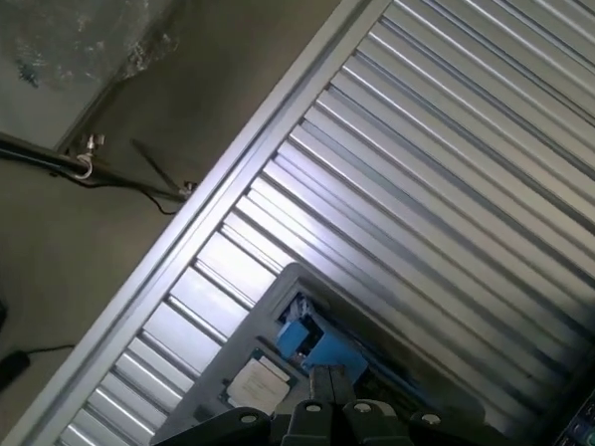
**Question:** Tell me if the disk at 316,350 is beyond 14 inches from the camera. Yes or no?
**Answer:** No

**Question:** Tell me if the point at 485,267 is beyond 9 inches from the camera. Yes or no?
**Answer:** Yes

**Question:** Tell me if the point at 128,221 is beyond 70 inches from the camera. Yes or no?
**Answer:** No

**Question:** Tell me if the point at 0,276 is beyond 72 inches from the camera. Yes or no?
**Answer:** No

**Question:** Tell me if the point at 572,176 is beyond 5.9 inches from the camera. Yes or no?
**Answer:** Yes

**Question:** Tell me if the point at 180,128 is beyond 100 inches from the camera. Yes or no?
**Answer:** No

